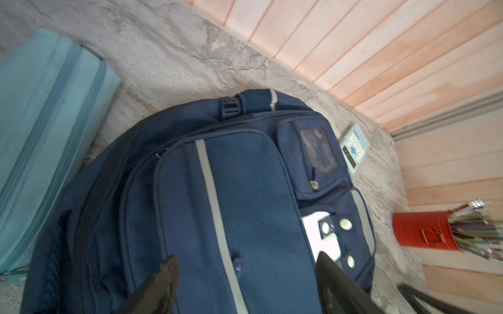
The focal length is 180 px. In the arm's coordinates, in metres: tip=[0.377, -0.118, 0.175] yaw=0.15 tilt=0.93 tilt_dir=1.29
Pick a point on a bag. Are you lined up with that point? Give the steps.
Bag: at (245, 190)
Where the gripper would land if it went straight down: (197, 249)
Gap right in the image: about 0.049 m
Gap up in the image: about 0.057 m
Image right, in the arm's axes = (cos(yaw), sin(yaw)) = (cos(0.15), sin(0.15)) = (0.989, 0.149)
Image up, in the arm's axes = (-sin(yaw), cos(yaw)) = (-0.149, 0.989)
Move = gap right * image right + gap up * image up = 0.049 * (0.989, 0.149) + 0.057 * (-0.149, 0.989) = (0.040, 0.064) m
Target = tip + move = (0.377, -0.118) + (0.040, 0.064) = (0.417, -0.054) m
Distance to move = sqrt(0.040^2 + 0.064^2) = 0.075 m
Lined up (within 0.02 m)? 0.075 >= 0.02, so no
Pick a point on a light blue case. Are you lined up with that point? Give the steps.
Light blue case: at (46, 108)
Where the gripper would land if it went straight down: (197, 249)
Gap right in the image: about -0.142 m
Gap up in the image: about 0.115 m
Image right, in the arm's axes = (cos(yaw), sin(yaw)) = (cos(0.15), sin(0.15)) = (0.989, 0.149)
Image up, in the arm's axes = (-sin(yaw), cos(yaw)) = (-0.149, 0.989)
Move = gap right * image right + gap up * image up = -0.142 * (0.989, 0.149) + 0.115 * (-0.149, 0.989) = (-0.158, 0.093) m
Target = tip + move = (0.377, -0.118) + (-0.158, 0.093) = (0.219, -0.025) m
Distance to move = sqrt((-0.158)^2 + 0.093^2) = 0.183 m
Lined up (within 0.02 m)? 0.183 >= 0.02, so no
